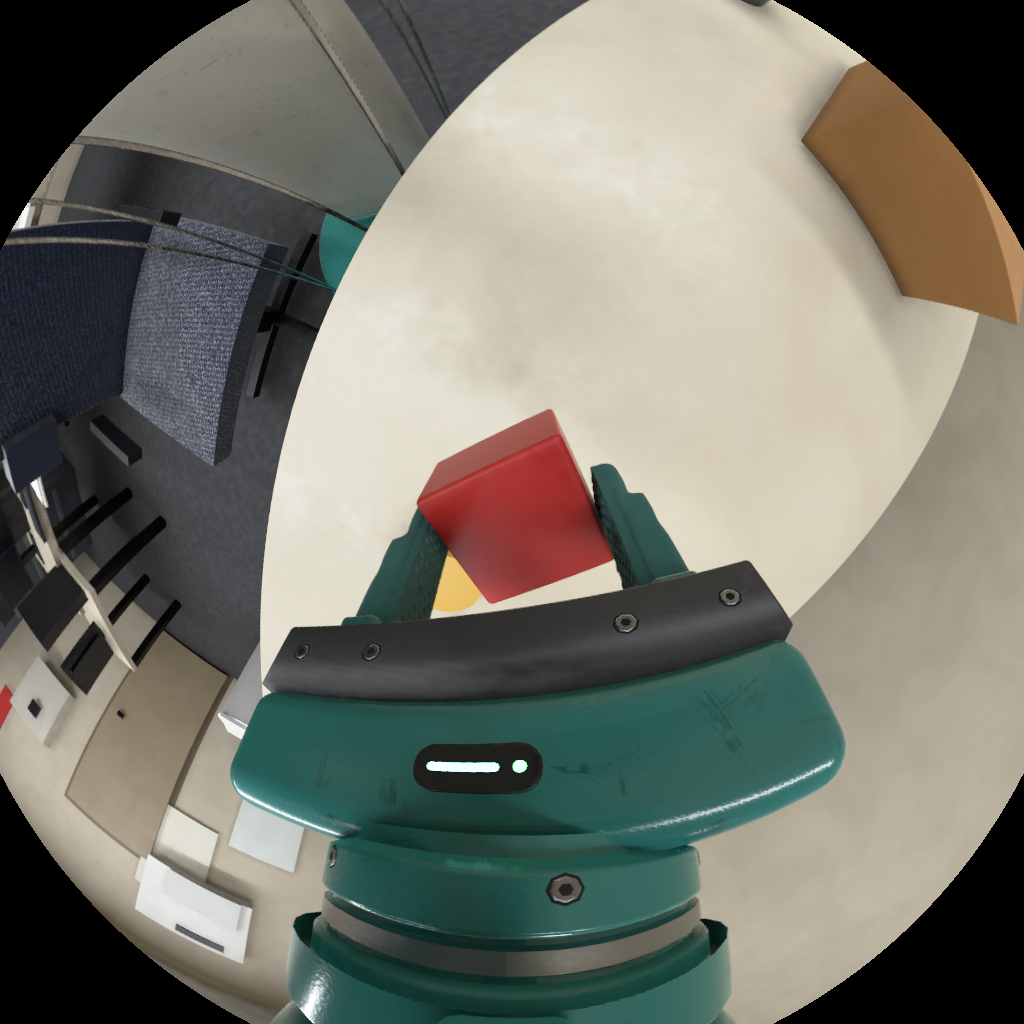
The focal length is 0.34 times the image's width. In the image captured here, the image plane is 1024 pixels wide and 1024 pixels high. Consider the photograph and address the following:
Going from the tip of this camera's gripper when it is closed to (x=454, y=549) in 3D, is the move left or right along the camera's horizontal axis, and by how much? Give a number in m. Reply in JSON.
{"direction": "left", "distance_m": 0.026}

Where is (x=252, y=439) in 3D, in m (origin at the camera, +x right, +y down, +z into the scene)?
(-1.051, -0.294, 1.108)

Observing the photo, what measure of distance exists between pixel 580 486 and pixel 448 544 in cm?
5.6

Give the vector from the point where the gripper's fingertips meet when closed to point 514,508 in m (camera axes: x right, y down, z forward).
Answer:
(-0.002, 0.004, -0.026)

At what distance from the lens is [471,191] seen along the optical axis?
0.225m

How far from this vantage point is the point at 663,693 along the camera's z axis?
0.043m

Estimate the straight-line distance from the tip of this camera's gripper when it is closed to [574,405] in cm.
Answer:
22.1

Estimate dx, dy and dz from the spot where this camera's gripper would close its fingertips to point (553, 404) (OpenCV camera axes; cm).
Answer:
(3.9, -10.4, 18.5)

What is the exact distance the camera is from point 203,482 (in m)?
1.205

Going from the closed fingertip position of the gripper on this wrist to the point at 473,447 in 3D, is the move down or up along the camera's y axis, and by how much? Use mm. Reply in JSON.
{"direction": "up", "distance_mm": 23}

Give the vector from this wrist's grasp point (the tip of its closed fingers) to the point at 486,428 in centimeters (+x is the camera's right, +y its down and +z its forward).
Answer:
(-2.9, -8.2, 20.0)

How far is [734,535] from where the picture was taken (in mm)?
418

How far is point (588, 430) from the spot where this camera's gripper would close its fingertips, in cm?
22.8

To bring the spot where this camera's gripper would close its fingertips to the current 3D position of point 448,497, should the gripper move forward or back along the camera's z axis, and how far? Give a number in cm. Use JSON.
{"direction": "back", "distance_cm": 2.7}

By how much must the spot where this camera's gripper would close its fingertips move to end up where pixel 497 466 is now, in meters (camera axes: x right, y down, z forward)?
(-0.008, -0.011, -0.034)

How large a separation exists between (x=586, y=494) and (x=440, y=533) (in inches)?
2.28

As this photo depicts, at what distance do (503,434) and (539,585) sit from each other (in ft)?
0.217

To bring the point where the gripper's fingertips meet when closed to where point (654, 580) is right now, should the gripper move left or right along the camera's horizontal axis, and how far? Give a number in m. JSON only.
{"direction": "right", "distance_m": 0.032}

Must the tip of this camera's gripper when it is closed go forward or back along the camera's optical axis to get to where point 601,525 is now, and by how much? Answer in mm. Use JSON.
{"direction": "back", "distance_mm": 21}

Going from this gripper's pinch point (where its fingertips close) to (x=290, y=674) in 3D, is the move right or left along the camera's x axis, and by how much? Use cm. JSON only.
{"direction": "left", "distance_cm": 5.2}
